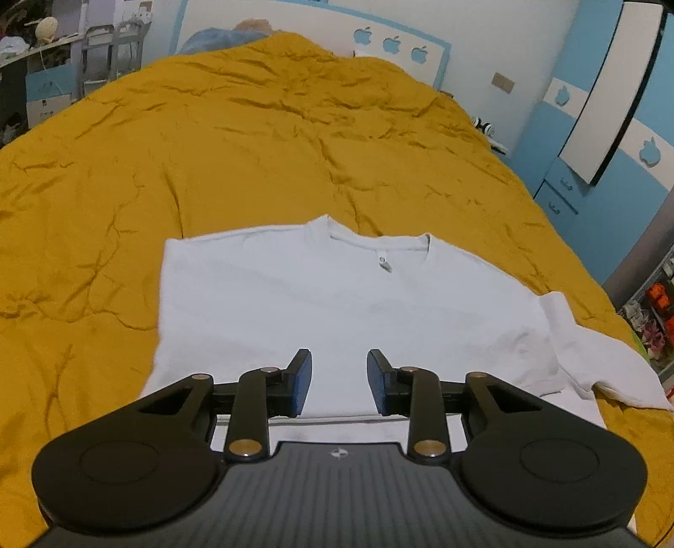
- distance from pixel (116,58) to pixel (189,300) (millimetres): 1784
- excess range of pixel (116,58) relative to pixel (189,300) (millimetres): 759
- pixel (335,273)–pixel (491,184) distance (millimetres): 674
